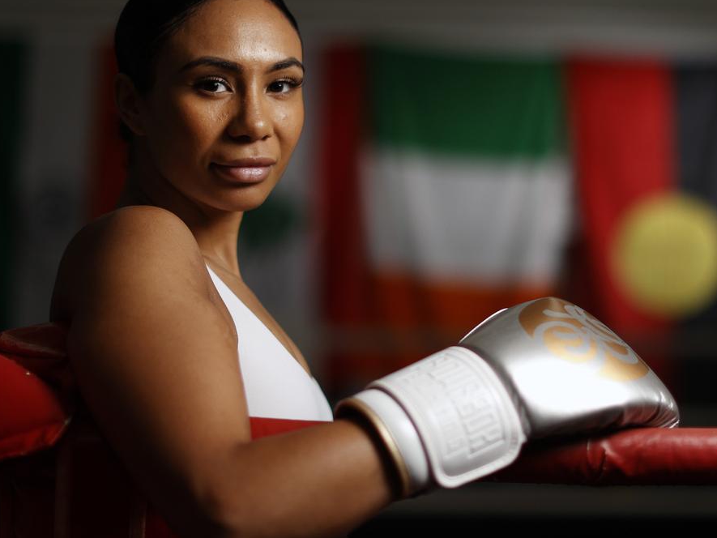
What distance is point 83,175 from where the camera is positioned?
4.08m

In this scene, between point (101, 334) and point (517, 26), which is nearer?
point (101, 334)

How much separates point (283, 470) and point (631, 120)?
3.98 meters

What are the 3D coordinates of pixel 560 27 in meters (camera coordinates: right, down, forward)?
(1.10, -1.31, 4.38)

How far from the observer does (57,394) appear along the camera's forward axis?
64 centimetres

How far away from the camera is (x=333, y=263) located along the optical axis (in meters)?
4.11

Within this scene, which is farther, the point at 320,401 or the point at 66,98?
the point at 66,98

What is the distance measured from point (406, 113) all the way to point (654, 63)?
133 centimetres

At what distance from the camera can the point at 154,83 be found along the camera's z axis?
2.74 feet

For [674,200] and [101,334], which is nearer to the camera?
[101,334]

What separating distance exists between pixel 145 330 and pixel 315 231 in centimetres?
353

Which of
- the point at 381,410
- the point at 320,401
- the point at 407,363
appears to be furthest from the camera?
the point at 407,363

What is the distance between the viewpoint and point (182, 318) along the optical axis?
24.1 inches

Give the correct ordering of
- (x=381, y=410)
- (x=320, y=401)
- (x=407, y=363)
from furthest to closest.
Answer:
1. (x=407, y=363)
2. (x=320, y=401)
3. (x=381, y=410)

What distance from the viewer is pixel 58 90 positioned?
4.07 metres

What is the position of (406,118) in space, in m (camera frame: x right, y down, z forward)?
(0.24, -0.77, 4.09)

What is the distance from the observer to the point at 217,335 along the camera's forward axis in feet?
2.03

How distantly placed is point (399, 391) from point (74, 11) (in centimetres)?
429

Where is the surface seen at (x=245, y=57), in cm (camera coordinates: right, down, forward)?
(-11, -21, 81)

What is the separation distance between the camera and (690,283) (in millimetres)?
4104

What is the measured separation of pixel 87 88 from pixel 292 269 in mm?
1392

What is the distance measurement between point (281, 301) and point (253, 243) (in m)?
0.32

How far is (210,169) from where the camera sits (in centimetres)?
83
